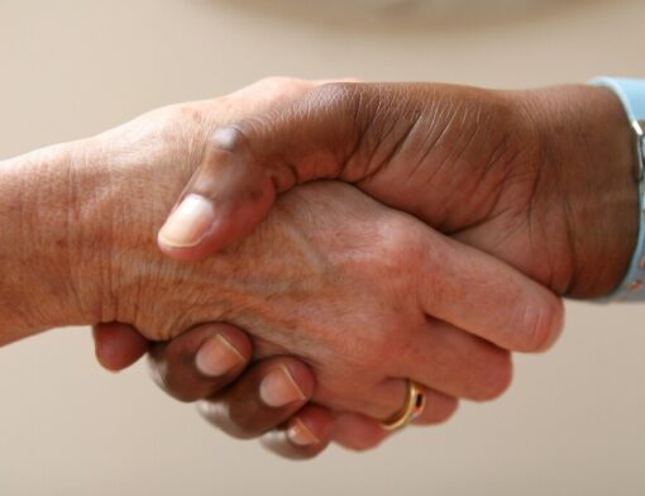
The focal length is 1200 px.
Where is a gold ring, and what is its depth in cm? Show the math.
Position in the image: (407, 408)
Endpoints: (392, 429), (421, 386)
Size in pixels = sqrt((421 - 392)^2 + (429 - 386)^2) = 52 px
Actual size ≈ 1.7 cm
Distance = focal length * actual size / size in pixels = 1200 * 1.7 / 52 = 39.2 cm
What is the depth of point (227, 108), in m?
0.366
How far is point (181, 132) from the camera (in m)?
0.357
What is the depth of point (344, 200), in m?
0.356
